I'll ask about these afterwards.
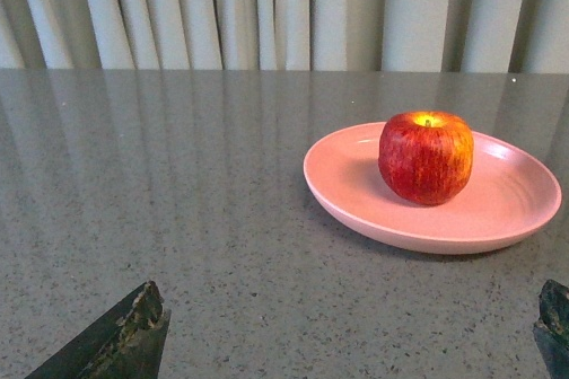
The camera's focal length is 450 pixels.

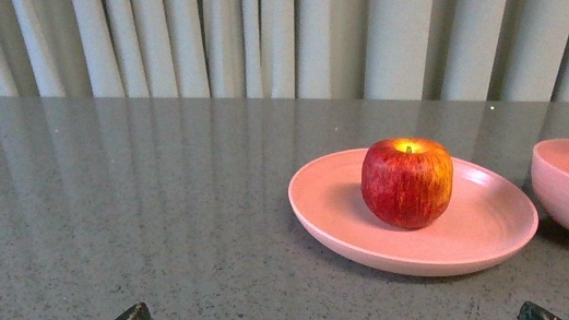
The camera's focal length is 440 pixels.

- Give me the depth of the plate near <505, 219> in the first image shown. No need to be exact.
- 33 centimetres
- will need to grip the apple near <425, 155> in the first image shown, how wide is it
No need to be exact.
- 7 centimetres
